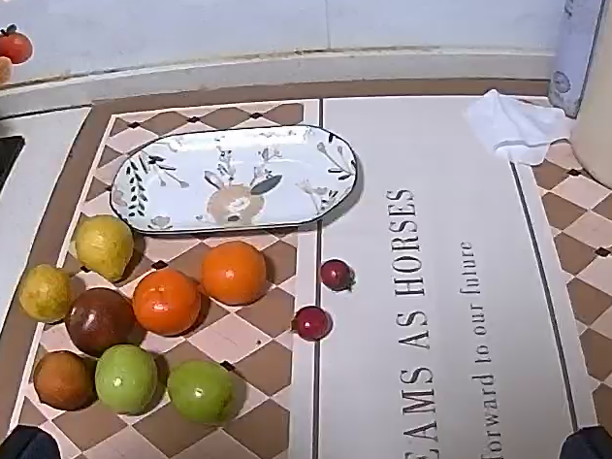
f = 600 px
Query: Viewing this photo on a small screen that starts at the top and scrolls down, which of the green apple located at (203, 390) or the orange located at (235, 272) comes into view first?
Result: The orange
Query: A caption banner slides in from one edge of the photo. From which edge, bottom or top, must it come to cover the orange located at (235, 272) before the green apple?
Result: Top
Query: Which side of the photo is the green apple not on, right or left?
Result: Right
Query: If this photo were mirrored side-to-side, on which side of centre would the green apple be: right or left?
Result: Right
